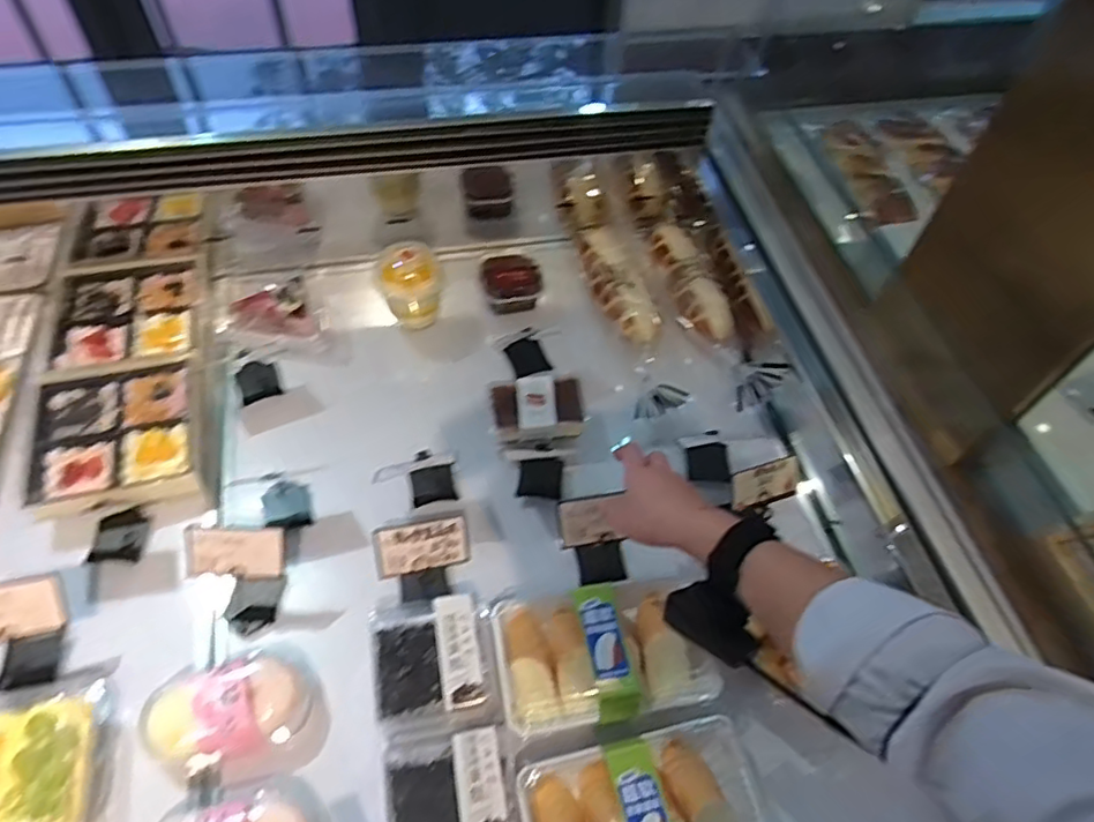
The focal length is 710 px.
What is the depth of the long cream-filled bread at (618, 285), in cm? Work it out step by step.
Endpoints: (581, 230), (652, 343)
Physical span: about 18.4 cm
Span in the image = sqrt((652 - 581)^2 + (343 - 230)^2) = 133 px
Distance = focal length * physical span / span in the image = 710 * 18.4 / 133 = 98.2 cm
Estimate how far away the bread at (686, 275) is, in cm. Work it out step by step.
Endpoints: (656, 224), (725, 343)
Physical span: about 19.2 cm
Span in the image = sqrt((725 - 656)^2 + (343 - 224)^2) = 138 px
Distance = focal length * physical span / span in the image = 710 * 19.2 / 138 = 98.8 cm
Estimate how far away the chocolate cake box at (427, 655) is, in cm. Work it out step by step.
Endpoints: (439, 597), (456, 728)
Physical span: about 12.6 cm
Span in the image = sqrt((456 - 439)^2 + (728 - 597)^2) = 132 px
Distance = focal length * physical span / span in the image = 710 * 12.6 / 132 = 67.8 cm
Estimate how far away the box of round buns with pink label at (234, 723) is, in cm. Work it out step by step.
Endpoints: (140, 717), (329, 717)
Physical span: about 17.4 cm
Span in the image = 329 - 140 = 189 px
Distance = focal length * physical span / span in the image = 710 * 17.4 / 189 = 65.4 cm
